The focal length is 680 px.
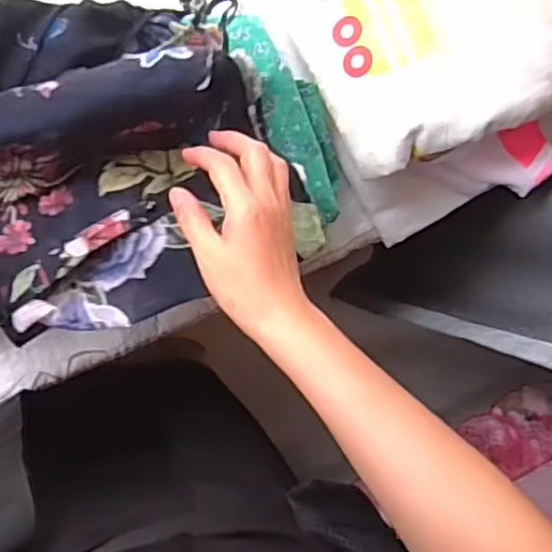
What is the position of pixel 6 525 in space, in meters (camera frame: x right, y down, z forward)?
(-0.145, 0.131, 0.386)

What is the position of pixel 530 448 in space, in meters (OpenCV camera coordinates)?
(0.395, 0.259, 1.099)

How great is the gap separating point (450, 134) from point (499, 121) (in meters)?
0.045

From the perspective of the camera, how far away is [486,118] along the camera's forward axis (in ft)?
1.820

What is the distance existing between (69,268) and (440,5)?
37.2 cm

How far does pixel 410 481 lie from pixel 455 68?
333 mm

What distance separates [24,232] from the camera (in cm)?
47.4

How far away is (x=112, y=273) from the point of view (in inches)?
19.55

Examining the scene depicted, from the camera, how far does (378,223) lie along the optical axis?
2.249 ft

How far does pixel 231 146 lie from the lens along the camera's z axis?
0.483 meters

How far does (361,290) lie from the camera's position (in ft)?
4.265

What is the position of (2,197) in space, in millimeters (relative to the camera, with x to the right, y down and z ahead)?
(-194, -58, 479)

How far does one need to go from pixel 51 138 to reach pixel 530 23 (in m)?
0.413

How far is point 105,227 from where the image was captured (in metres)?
0.480

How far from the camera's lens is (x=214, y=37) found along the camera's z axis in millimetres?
541

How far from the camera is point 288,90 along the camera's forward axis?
1.864 feet
